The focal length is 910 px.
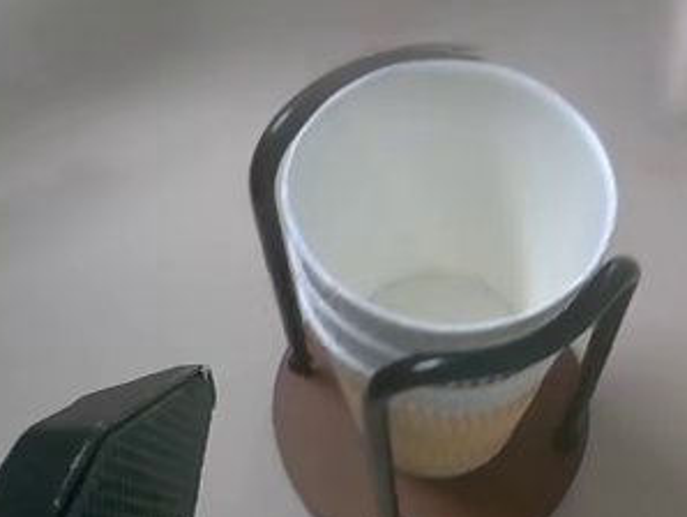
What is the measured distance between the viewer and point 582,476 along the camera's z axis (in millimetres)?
276

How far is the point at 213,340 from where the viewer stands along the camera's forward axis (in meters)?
0.313

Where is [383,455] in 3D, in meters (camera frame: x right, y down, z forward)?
(0.010, 0.047, 0.215)

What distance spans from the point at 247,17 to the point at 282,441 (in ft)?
0.621

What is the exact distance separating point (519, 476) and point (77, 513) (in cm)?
22.5

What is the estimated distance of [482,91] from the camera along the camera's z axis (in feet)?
0.670

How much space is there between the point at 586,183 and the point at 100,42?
0.839 feet

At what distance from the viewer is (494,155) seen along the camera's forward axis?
218 millimetres

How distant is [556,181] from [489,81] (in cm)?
2.7

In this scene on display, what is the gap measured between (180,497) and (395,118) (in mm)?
137

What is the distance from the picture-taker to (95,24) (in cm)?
39.2

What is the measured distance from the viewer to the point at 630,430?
282 mm

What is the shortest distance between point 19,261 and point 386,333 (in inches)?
7.78

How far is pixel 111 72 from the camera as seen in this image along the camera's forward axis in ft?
1.239

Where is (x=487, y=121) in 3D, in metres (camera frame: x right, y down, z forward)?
(0.034, -0.032, 0.210)

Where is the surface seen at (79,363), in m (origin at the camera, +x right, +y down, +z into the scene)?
(-0.088, 0.036, 0.313)

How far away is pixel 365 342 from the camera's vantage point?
0.621ft

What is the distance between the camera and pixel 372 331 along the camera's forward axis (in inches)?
7.26
